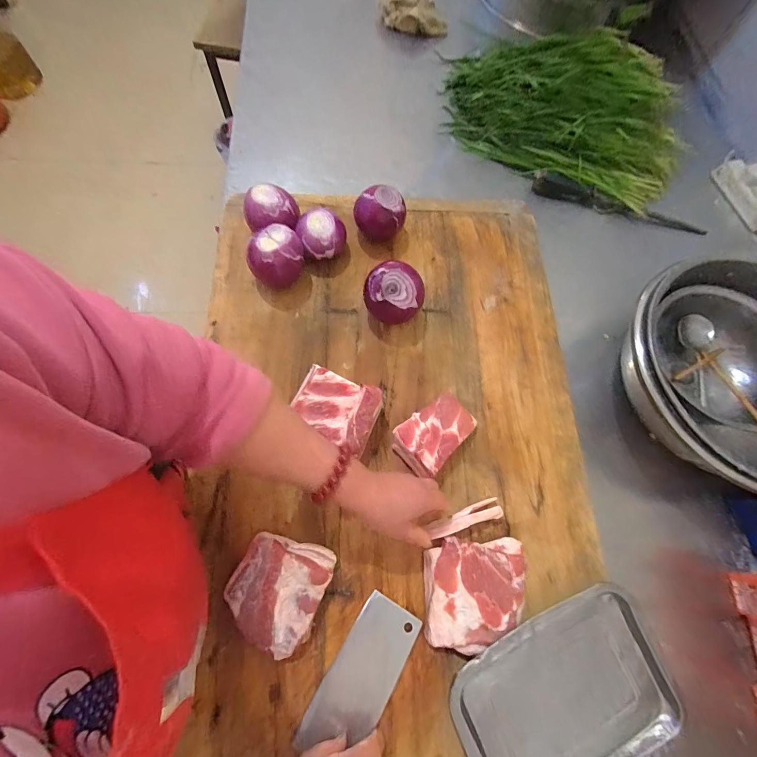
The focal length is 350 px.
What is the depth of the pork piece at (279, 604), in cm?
43.2
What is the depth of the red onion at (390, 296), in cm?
55.7
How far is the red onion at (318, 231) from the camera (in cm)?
59.2
